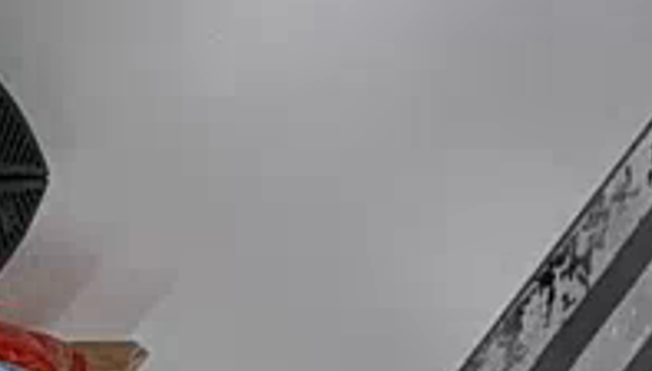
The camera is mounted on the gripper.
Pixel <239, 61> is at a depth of 25.7 cm.
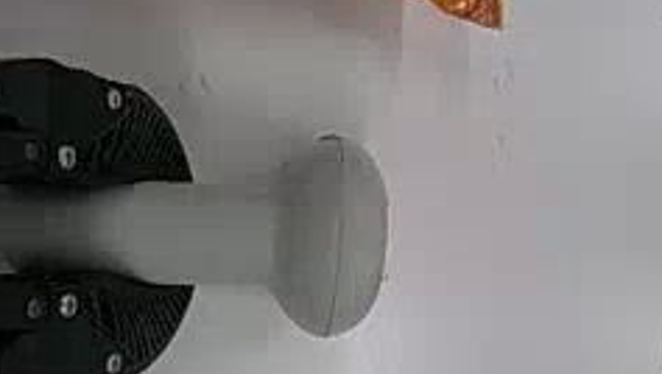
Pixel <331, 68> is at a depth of 26.4 cm.
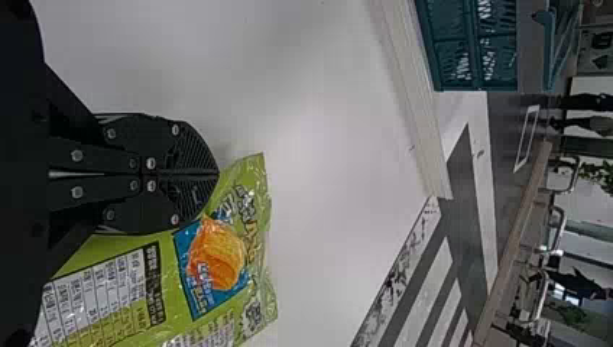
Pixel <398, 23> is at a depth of 38.1 cm.
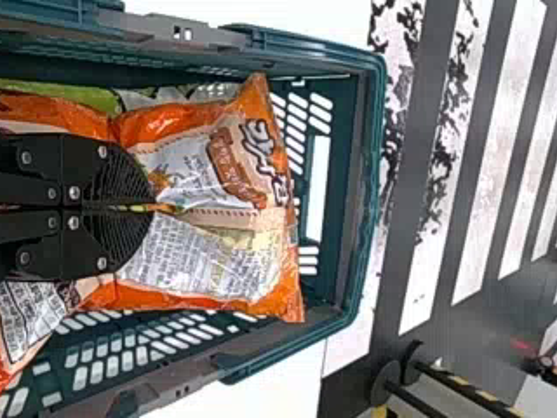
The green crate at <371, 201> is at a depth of 30.6 cm.
